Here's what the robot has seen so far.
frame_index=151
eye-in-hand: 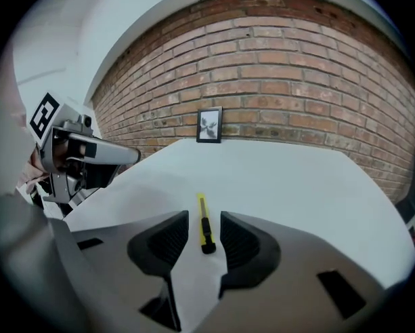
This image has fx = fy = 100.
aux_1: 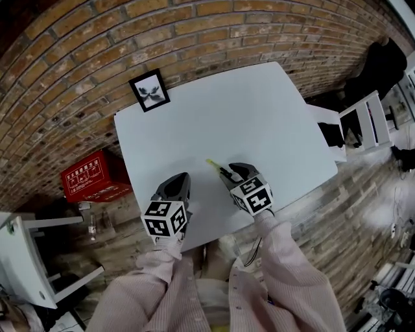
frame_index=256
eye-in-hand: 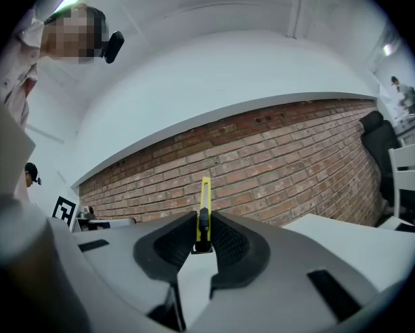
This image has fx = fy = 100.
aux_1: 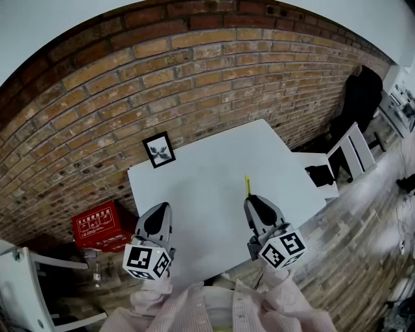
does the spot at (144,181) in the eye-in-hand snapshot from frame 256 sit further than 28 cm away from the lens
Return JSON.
{"result": true}
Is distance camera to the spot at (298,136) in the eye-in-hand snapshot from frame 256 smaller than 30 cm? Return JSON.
{"result": false}
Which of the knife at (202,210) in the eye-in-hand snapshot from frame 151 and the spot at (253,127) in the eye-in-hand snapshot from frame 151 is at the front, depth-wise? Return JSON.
{"result": "knife at (202,210) in the eye-in-hand snapshot from frame 151"}
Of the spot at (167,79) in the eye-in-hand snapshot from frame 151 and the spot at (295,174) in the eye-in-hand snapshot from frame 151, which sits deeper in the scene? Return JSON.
{"result": "spot at (167,79) in the eye-in-hand snapshot from frame 151"}
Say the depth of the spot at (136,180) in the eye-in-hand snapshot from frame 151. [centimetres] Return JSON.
{"result_cm": 24.8}
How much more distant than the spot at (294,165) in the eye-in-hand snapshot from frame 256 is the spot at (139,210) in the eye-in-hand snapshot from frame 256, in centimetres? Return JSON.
{"result_cm": 11.5}
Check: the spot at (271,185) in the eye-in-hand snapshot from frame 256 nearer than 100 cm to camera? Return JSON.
{"result": true}
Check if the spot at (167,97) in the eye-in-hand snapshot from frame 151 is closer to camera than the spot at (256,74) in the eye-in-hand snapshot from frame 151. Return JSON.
{"result": false}
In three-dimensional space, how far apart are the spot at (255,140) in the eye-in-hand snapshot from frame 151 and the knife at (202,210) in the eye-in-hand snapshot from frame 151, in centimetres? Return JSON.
{"result_cm": 36.6}
